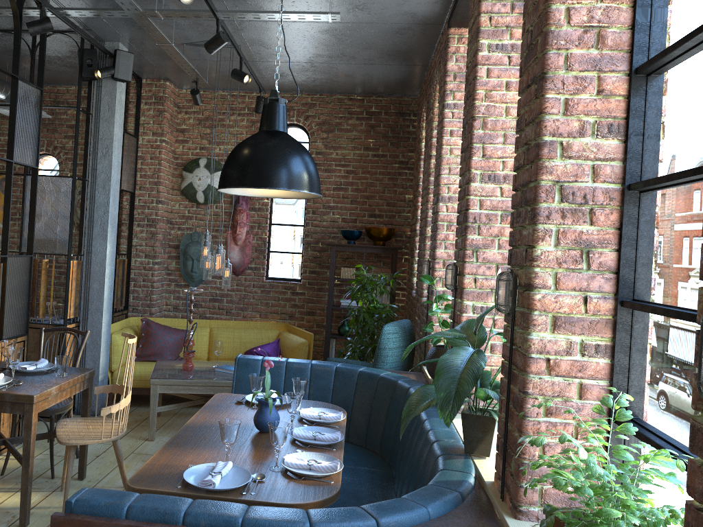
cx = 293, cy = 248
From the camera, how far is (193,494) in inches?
88.9

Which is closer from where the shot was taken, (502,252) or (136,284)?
(502,252)

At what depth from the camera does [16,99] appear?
4.22 metres

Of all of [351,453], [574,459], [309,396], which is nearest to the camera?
[574,459]

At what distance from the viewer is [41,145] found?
702 cm

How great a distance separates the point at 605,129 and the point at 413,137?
4.84 m

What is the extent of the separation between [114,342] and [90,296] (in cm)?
56

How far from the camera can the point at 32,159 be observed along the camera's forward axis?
4.50m

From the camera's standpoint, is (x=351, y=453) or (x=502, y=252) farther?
(x=351, y=453)

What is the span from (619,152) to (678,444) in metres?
0.83

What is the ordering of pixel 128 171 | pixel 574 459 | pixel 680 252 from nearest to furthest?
pixel 574 459 < pixel 680 252 < pixel 128 171

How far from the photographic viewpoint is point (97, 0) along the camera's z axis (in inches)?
174

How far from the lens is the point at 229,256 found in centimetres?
672

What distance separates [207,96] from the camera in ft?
22.3

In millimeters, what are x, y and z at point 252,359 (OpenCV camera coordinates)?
(-282, 768, 4175)

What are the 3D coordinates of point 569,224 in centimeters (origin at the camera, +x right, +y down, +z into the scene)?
(82, -7, 181)

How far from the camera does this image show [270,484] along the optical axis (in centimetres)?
240

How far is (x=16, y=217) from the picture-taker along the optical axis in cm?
706

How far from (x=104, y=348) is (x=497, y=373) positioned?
3.95 meters

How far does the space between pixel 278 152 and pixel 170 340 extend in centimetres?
370

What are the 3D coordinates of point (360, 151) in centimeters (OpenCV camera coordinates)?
(73, -105, 663)

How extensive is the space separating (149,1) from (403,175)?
3283mm

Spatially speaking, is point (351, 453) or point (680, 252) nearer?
point (680, 252)
